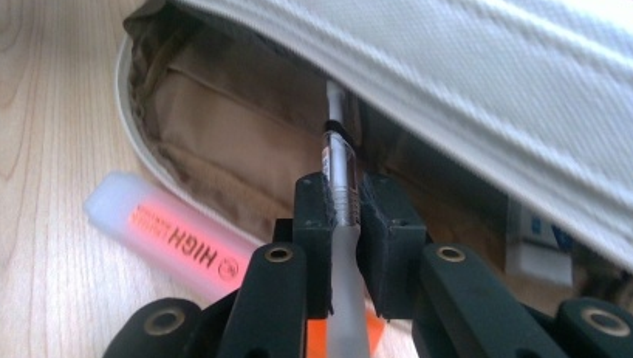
Input: Which is more close to camera, the orange highlighter at [172, 244] or pixel [214, 59]?
Output: the orange highlighter at [172, 244]
Input: Find the depth of pixel [381, 154]. Roughly is fine. Spell it out.
Output: one hundred thirty-six millimetres
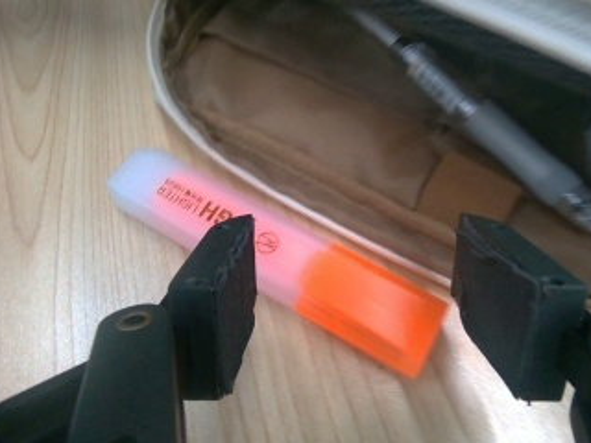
Input: Find the depth of the grey pen at [482, 128]. Roughly is fine. Spell it out.
Output: one hundred twenty-eight millimetres
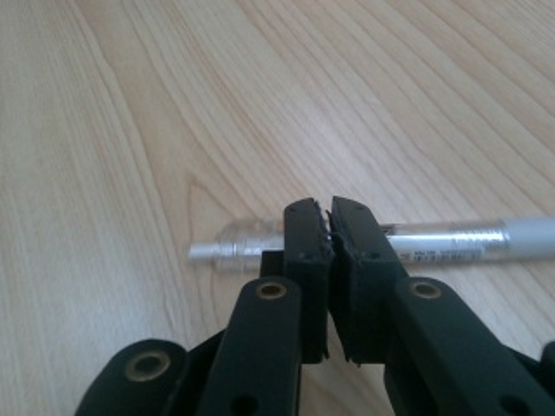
Input: Find the depth of pixel [117, 307]. Roughly is fine. Spell it out.
Output: one hundred twenty-six millimetres
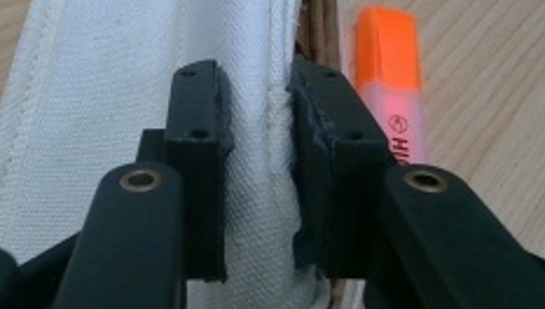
Input: Find the depth of pixel [183, 99]. Roughly is fine. Spell it out.
Output: ninety-five millimetres
